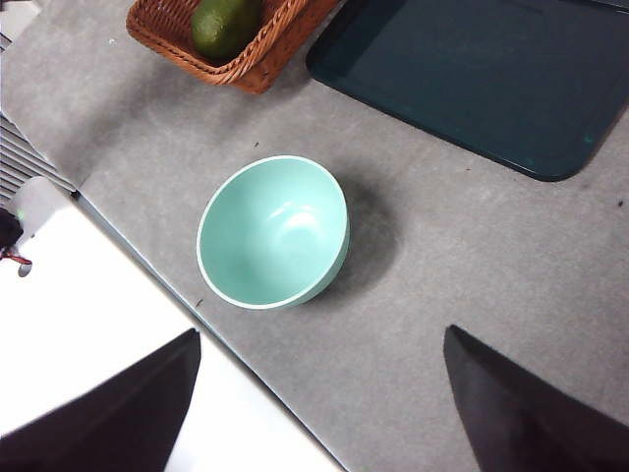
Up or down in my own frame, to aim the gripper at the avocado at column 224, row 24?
up
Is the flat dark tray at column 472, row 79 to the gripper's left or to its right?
right
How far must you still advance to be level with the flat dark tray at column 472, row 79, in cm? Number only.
28.6
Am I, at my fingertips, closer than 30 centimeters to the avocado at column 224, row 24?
no
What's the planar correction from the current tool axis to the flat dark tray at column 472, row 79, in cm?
right by 12.4, up by 5.9
